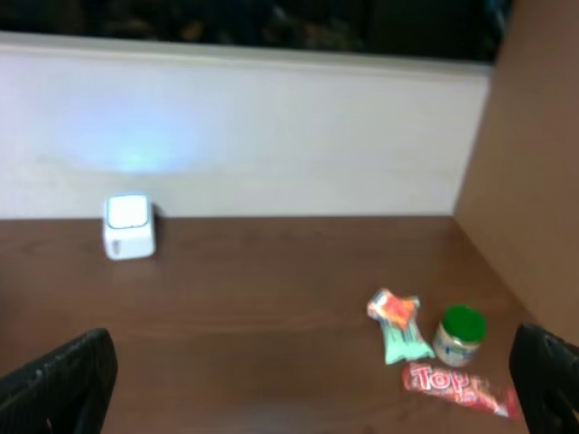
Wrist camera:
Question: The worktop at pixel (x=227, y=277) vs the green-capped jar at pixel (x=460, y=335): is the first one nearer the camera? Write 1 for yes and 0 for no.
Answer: 0

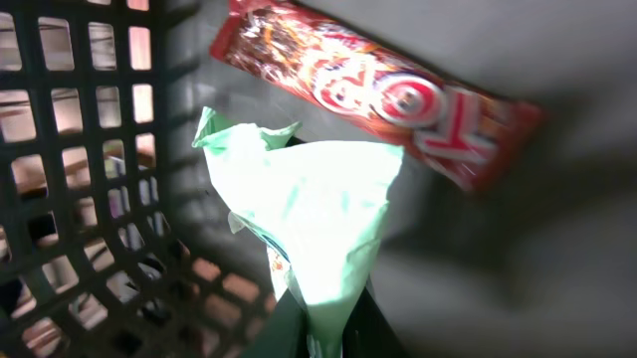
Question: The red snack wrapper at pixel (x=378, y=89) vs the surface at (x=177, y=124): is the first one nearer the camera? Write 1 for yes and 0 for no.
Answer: 1

